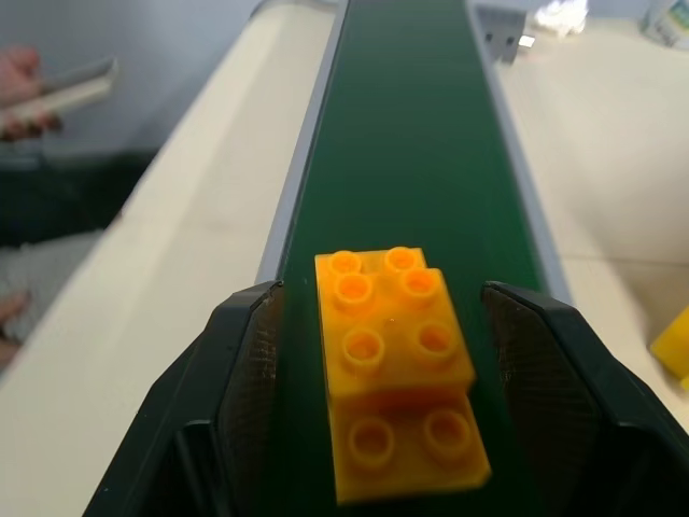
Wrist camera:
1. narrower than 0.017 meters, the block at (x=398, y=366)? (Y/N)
N
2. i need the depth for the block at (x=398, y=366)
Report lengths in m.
0.088 meters
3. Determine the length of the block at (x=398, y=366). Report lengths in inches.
2.2 inches
